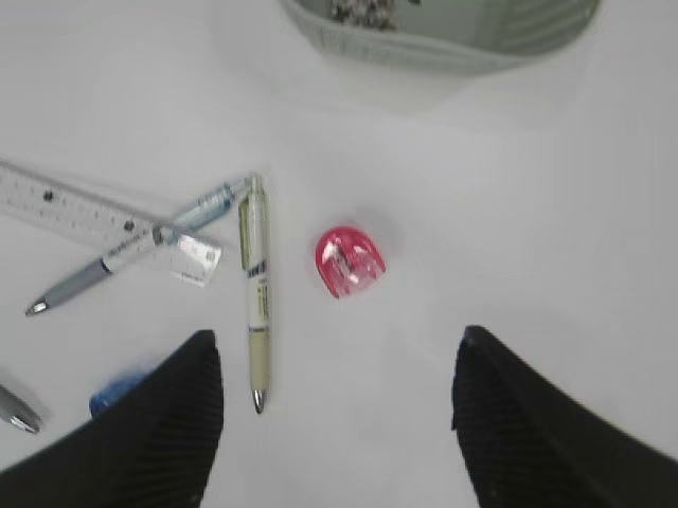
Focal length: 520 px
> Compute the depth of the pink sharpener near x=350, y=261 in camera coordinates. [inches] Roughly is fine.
12 in
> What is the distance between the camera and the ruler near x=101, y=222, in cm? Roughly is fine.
31 cm
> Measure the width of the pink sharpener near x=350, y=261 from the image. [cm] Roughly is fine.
4 cm
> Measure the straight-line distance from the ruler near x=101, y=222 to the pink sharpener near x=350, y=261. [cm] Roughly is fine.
15 cm
